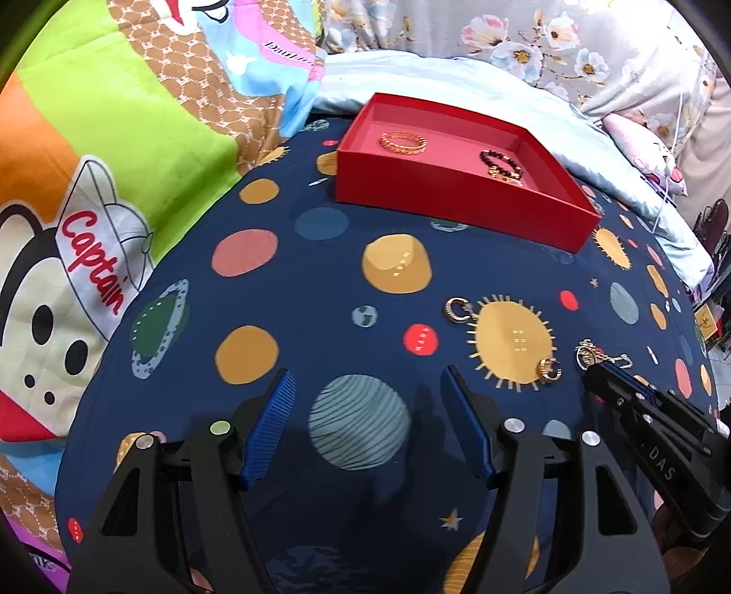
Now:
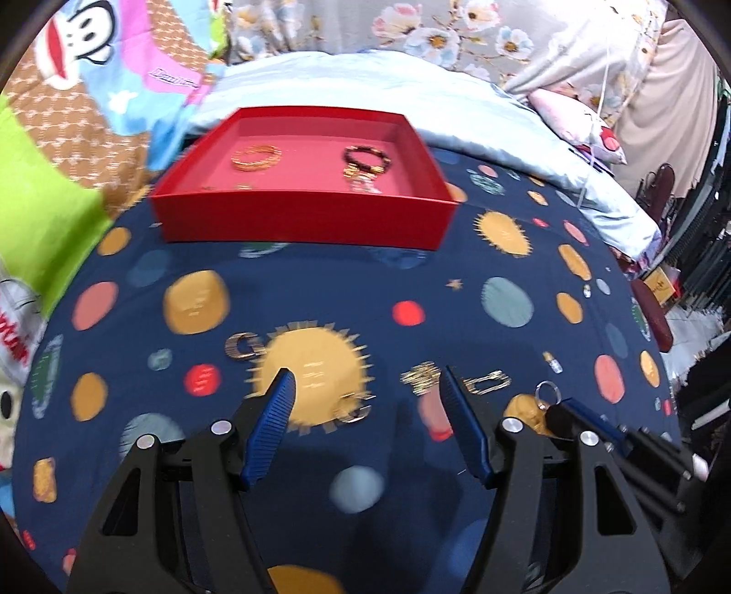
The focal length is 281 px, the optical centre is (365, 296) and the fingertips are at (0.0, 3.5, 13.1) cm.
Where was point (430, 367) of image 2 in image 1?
[589, 344]
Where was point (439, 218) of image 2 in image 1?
[583, 226]
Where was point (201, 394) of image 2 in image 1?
[423, 353]
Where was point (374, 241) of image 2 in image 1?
[533, 237]
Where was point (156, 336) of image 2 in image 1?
[353, 292]
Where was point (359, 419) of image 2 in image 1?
[555, 379]
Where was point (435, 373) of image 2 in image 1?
[592, 349]
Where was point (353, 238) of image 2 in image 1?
[517, 231]
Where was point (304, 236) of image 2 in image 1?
[476, 221]
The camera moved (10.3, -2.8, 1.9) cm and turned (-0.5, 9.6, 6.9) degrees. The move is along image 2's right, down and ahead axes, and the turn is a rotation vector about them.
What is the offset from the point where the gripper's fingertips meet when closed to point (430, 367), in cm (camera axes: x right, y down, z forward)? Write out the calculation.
In image 1: (589, 344)
Lens distortion: too large to triangulate
Estimated depth ≈ 16.9 cm
Right of the camera ≈ 4.0 cm
Down from the camera ≈ 4.4 cm
From the fingertips = (right, down, depth) - fingertips = (4.0, 4.4, 16.9) - (0.0, 3.5, 13.1) = (4.0, 0.9, 3.8) cm
Would the fingertips close on that exact spot? no
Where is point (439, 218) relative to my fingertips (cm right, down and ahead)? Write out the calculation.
In image 1: (583, 226)
Lens distortion: too large to triangulate
Estimated depth ≈ 20.3 cm
Right of the camera ≈ 5.6 cm
Down from the camera ≈ -6.0 cm
From the fingertips = (right, down, depth) - fingertips = (5.6, -6.0, 20.3) - (0.0, 3.5, 13.1) = (5.6, -9.5, 7.2) cm
Would the fingertips close on that exact spot? no
